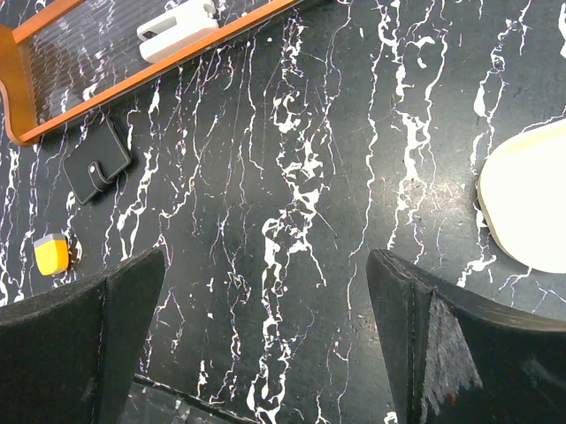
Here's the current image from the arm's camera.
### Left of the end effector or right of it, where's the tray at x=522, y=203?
right

